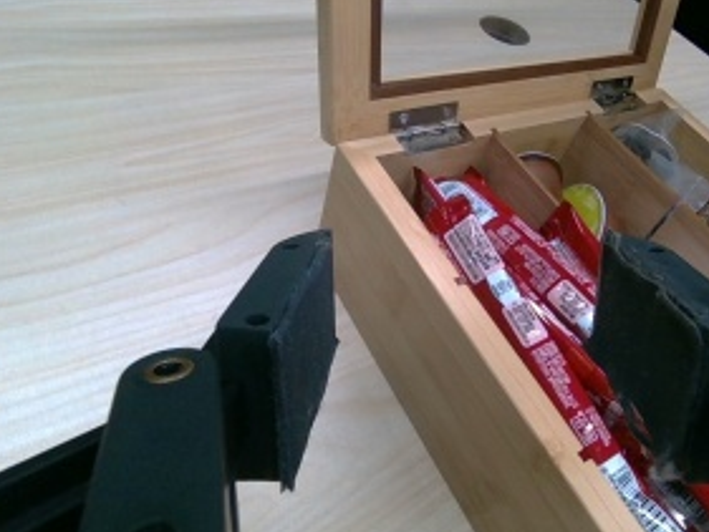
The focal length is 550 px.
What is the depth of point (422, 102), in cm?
24.7
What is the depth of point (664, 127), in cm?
32.5
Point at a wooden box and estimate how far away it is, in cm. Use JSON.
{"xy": [538, 500], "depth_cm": 17.4}
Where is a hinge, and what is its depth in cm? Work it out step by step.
Location: (427, 127)
Endpoints: (424, 106), (431, 146)
Apparent size = sqrt((431 - 424)^2 + (146 - 106)^2) = 41 px
Real size ≈ 1.9 cm
Distance from the camera = focal length * real size / apparent size = 550 * 1.9 / 41 = 25.5 cm
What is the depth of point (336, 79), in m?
0.218
